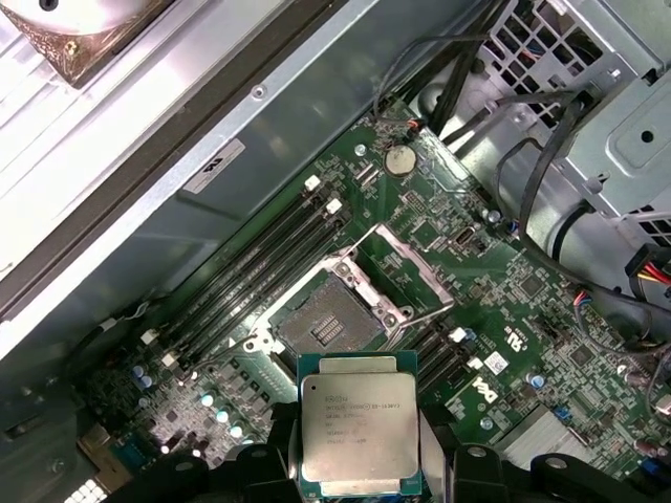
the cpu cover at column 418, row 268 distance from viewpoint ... 281 mm
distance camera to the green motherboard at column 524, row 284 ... 280 mm
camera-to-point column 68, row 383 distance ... 254 mm
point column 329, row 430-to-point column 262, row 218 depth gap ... 138 mm
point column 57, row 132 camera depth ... 310 mm
